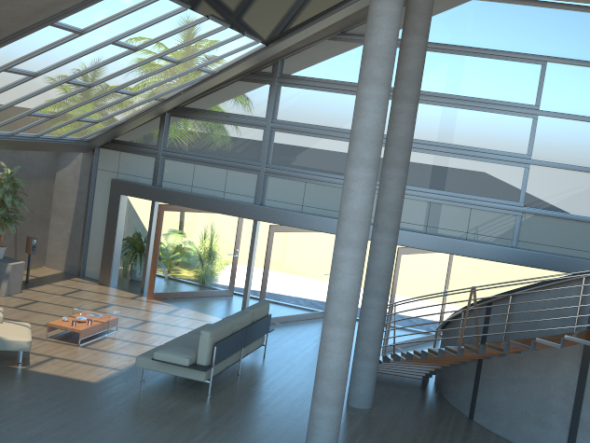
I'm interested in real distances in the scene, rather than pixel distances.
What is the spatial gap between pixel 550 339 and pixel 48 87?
8.22 m

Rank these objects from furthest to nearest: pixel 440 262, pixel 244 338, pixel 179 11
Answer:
pixel 440 262
pixel 244 338
pixel 179 11

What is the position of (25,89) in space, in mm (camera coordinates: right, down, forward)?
(-4034, -1985, 12505)

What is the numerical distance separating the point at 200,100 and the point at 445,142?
5.08 metres

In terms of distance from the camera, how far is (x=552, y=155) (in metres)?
14.8

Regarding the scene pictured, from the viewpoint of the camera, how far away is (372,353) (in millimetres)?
11730

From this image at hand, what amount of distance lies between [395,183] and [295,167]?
4.86 metres

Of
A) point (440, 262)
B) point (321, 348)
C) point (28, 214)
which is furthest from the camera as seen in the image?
point (28, 214)

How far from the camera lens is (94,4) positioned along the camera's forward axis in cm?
1002

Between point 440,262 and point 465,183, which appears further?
point 440,262

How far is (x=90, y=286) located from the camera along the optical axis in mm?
17435

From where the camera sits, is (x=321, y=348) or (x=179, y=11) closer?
(x=321, y=348)

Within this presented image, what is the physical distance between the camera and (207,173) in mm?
16832

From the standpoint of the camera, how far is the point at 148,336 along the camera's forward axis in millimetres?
14152

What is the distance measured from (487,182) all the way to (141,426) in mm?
8056

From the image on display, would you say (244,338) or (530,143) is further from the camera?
(530,143)

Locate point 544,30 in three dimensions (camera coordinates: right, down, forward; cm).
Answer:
(449, -344, 1470)

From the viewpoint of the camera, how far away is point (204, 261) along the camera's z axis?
58.4ft

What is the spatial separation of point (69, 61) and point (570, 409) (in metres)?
8.31

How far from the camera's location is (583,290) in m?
10.4

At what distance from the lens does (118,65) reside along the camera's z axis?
42.4ft

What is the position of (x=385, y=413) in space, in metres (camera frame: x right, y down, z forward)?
(1.29, 2.73, 11.73)

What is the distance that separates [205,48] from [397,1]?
5242 millimetres
